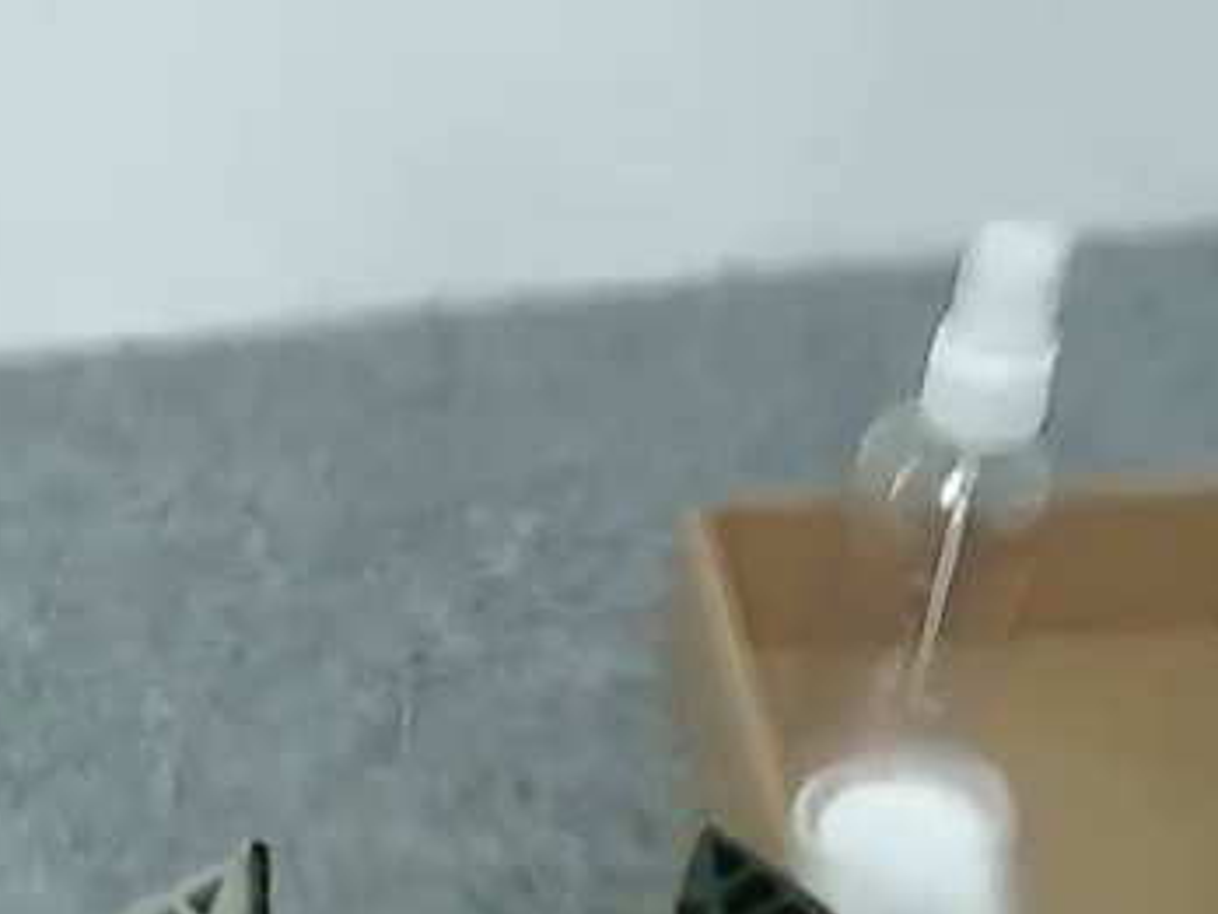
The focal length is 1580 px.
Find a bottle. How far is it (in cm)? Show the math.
Location: (950, 474)
Edges: (856, 470), (1048, 484)
Size in pixels = sqrt((1048 - 856)^2 + (484 - 470)^2) = 193 px
Actual size: about 3.8 cm
Depth = focal length * actual size / size in pixels = 1580 * 3.8 / 193 = 31.1 cm
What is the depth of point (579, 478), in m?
0.47
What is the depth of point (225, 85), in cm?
46.4
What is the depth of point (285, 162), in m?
0.48
